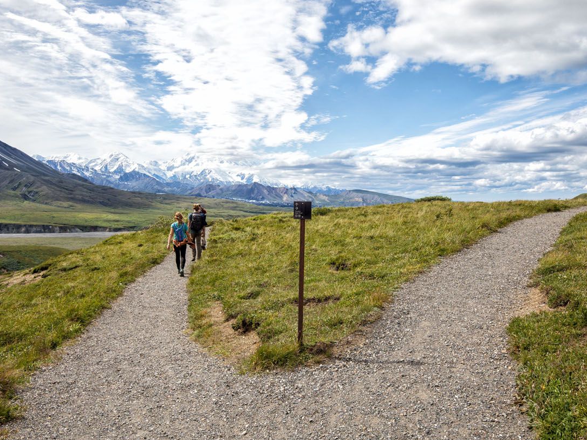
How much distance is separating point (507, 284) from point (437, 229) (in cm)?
1021

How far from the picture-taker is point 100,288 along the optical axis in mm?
19976

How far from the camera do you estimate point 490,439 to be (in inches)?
258

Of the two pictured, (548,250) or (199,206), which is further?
(199,206)

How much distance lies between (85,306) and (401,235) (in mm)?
18131

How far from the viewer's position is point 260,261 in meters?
22.0

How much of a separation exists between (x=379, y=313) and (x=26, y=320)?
1494 cm

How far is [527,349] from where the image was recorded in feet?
29.4

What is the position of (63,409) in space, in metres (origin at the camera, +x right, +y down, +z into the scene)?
(-5.94, 4.91, 9.59)

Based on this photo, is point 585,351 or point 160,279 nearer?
point 585,351

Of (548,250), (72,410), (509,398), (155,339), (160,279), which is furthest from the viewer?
(160,279)

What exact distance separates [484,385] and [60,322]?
15874 millimetres

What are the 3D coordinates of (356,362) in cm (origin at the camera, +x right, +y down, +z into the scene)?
(173, 396, 994)

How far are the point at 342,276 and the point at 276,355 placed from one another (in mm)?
7179

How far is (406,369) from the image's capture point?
921 centimetres

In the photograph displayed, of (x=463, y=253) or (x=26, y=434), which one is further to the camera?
(x=463, y=253)

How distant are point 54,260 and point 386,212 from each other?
1213 inches

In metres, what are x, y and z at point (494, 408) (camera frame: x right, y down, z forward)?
(4.14, 3.90, 7.31)

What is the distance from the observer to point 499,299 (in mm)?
12532

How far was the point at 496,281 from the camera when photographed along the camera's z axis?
1428 centimetres

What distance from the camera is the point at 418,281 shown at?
15322mm

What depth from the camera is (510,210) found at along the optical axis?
30495mm

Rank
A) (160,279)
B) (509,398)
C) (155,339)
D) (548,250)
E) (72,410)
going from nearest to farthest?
(509,398) < (72,410) < (155,339) < (548,250) < (160,279)
